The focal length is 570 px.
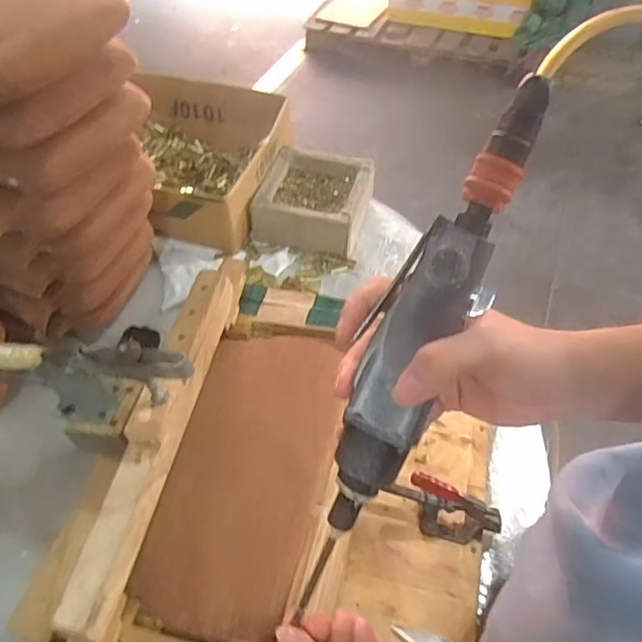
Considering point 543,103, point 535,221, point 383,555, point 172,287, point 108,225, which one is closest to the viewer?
point 543,103

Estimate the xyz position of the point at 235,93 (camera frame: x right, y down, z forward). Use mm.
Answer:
(-155, -411, 1040)

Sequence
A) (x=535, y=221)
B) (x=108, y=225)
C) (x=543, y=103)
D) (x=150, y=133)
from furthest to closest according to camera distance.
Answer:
(x=535, y=221)
(x=150, y=133)
(x=108, y=225)
(x=543, y=103)

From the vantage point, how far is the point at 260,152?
36.36 inches

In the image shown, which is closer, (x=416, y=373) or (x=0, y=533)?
(x=416, y=373)

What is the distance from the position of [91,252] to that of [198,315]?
6.65 inches

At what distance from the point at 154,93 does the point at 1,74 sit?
632 millimetres

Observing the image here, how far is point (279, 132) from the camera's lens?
38.34 inches

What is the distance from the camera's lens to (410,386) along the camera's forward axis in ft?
1.042

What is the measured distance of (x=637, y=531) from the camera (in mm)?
319

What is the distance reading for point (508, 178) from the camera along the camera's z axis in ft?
1.036

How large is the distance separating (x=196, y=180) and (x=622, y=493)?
872 mm

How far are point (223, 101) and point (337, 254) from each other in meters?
0.382

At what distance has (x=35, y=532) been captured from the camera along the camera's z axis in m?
0.649

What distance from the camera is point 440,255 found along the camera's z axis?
317 mm

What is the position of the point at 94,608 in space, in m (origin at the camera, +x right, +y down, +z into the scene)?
(-0.192, 0.244, 0.488)

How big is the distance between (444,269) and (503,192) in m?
0.053

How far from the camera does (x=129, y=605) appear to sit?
1.794 feet

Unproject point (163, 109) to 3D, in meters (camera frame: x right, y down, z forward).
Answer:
(-0.302, -0.404, 1.100)

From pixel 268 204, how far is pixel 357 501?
2.083ft

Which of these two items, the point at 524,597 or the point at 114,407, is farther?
the point at 114,407

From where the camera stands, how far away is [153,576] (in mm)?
562

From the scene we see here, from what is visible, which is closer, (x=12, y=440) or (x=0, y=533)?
(x=0, y=533)
